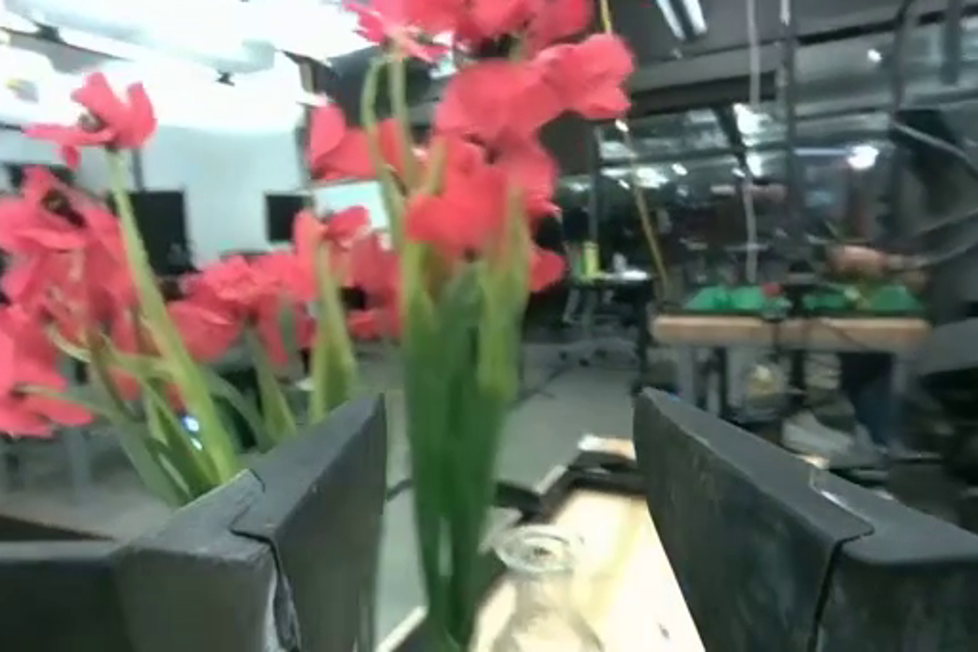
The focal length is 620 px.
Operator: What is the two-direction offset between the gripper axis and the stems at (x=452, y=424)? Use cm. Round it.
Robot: 1 to the left / 3 down
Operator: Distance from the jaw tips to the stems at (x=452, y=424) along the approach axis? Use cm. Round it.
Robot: 5
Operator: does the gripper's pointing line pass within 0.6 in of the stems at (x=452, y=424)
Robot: No.
